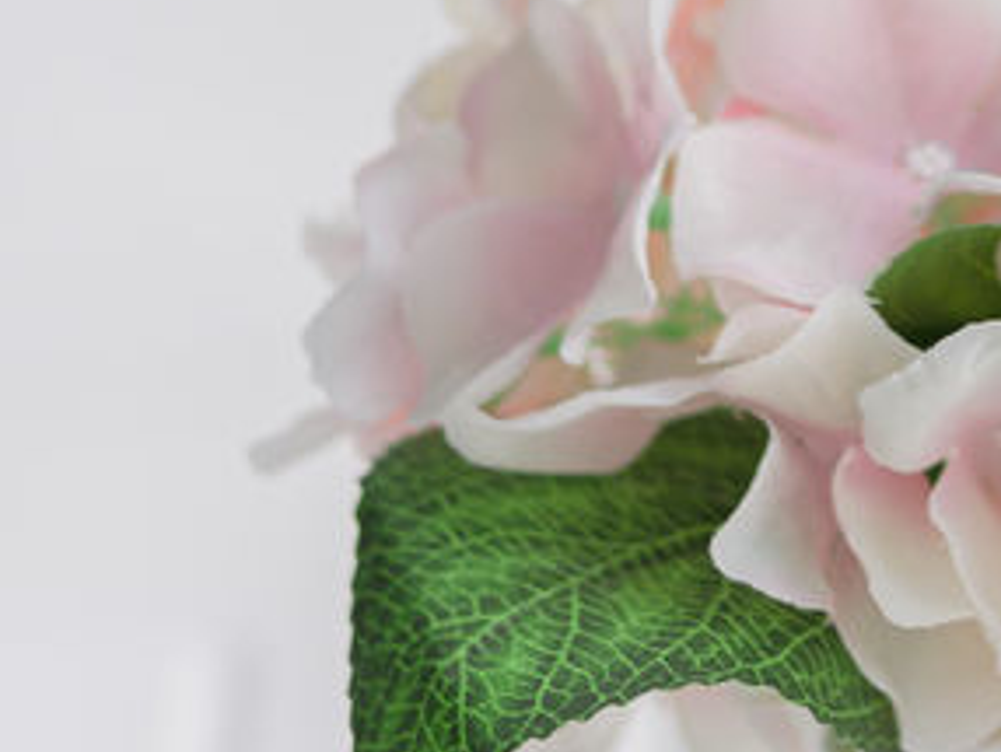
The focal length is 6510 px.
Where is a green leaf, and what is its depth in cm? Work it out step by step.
Location: (558, 617)
Edge pixels: (351, 662), (824, 613)
Apparent size = √((824 − 351)² + (662 − 613)²) = 476 px
Actual size ≈ 6.3 cm
Distance from the camera = focal length × actual size ÷ apparent size = 6510 × 6.3 ÷ 476 = 86.2 cm
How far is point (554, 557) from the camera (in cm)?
87.5
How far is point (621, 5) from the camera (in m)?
0.904
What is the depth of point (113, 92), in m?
1.995
